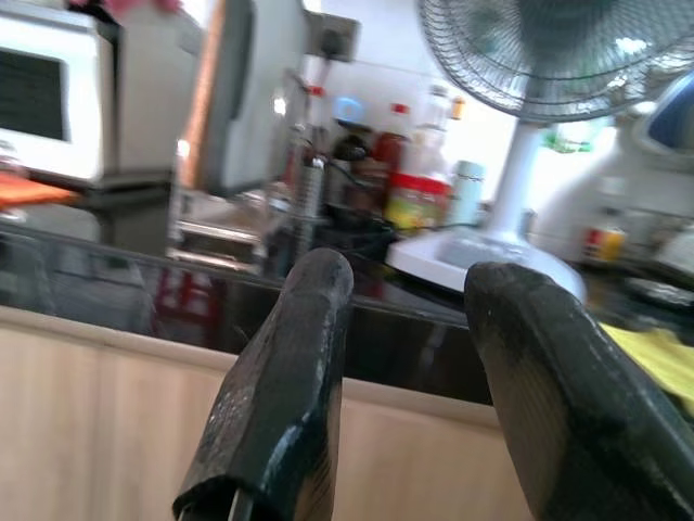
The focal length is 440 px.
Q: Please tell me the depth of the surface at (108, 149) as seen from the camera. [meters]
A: Close to 0.670 m.
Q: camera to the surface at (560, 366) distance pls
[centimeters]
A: The depth is 6.2 cm.
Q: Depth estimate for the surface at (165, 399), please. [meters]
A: That's 0.489 m.
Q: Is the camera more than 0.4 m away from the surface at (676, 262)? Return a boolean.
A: true
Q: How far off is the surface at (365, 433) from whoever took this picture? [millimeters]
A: Its depth is about 462 mm.
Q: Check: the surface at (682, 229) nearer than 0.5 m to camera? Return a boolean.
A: false
